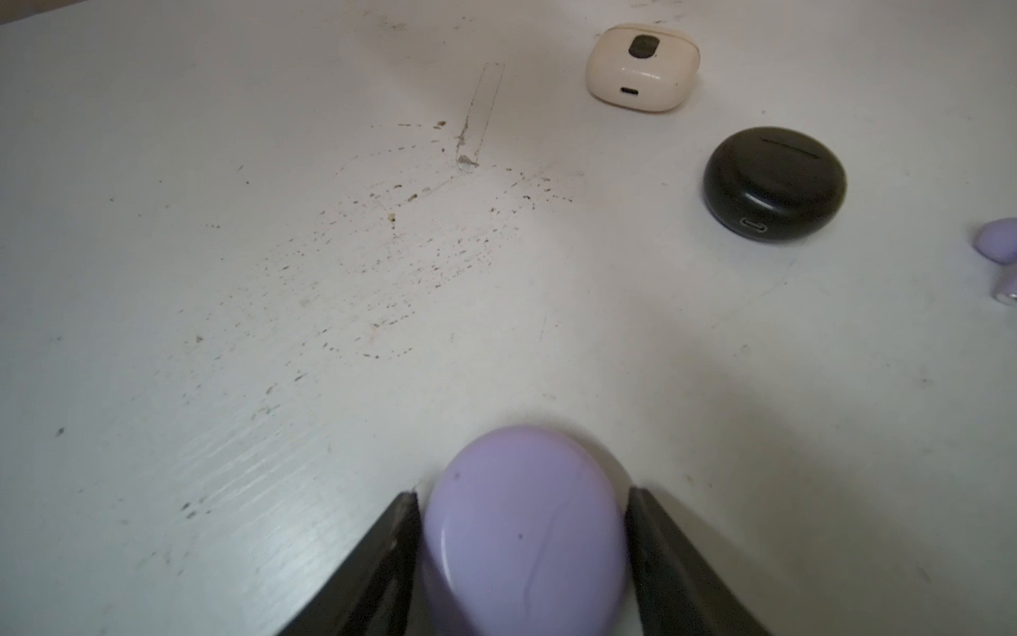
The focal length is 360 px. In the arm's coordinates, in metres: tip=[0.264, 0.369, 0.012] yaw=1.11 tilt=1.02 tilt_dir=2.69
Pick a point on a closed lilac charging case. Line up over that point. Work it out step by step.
Closed lilac charging case: pixel (526, 545)
Going straight down, the gripper lands at: (517, 512)
Offset right in the image ≈ 0.002 m
Offset up in the image ≈ -0.007 m
Image right, in the arm's axes = (cos(yaw), sin(yaw)) = (cos(1.11), sin(1.11)) = (0.445, 0.896)
Image up, in the arm's axes = (-sin(yaw), cos(yaw)) = (-0.896, 0.445)
Move = offset right × image right + offset up × image up = 0.002 × (0.445, 0.896) + (-0.007) × (-0.896, 0.445) = (0.007, -0.001) m
Goal = tip + move = (0.264, 0.369) + (0.007, -0.001) = (0.271, 0.368) m
Distance to move = √(0.007² + (-0.001)²) = 0.007 m
Lined up already (within 0.02 m)? 0.007 < 0.02, so yes
